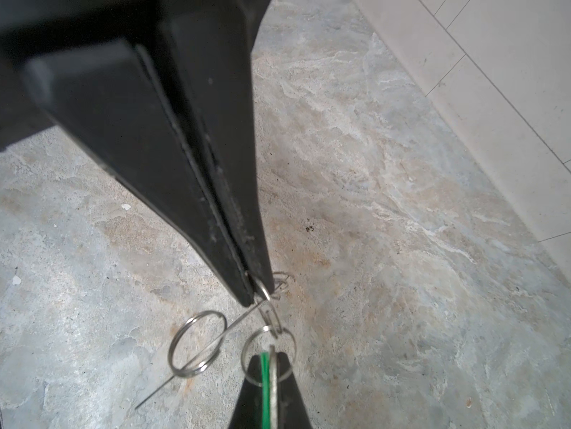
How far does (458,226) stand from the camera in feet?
1.331

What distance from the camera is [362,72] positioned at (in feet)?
1.644

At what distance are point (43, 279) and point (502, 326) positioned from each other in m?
0.553

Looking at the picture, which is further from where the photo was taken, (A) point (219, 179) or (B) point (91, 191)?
(B) point (91, 191)

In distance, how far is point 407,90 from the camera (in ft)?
1.712

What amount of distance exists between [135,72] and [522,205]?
2.068ft

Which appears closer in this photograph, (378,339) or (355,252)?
(378,339)

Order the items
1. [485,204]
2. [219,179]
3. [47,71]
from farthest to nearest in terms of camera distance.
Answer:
[485,204] > [219,179] > [47,71]

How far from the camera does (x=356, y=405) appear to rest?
0.248m

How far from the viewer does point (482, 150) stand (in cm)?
51.0

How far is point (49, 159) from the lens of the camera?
0.247 meters

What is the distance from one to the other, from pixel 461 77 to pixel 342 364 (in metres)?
0.537

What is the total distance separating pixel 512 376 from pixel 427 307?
5.20 inches

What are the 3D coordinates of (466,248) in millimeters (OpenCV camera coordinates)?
(272, 50, 391)

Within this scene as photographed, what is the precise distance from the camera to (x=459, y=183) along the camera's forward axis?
45.0 cm

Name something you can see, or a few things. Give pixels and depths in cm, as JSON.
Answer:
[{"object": "tiny green plastic-headed key", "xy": [264, 386], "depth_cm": 7.1}]

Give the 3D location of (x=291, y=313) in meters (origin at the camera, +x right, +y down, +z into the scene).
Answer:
(0.005, 0.104, 0.264)

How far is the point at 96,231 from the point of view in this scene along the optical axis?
0.765ft
